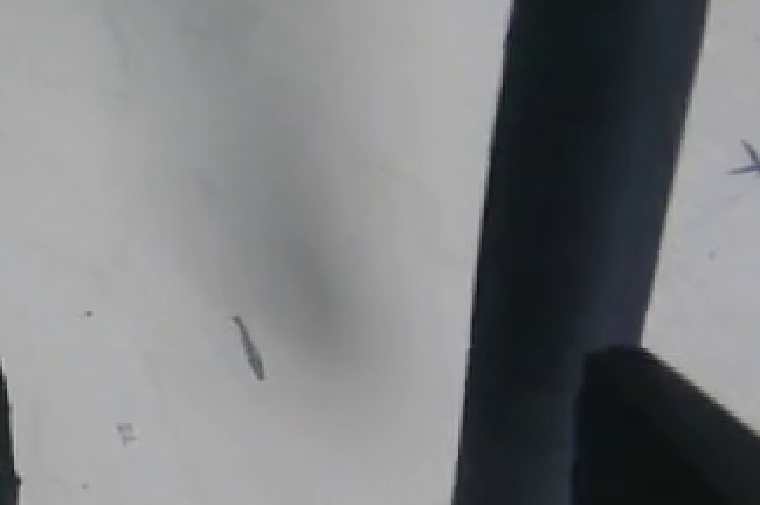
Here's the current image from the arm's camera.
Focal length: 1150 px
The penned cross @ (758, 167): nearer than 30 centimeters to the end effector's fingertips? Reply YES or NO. YES
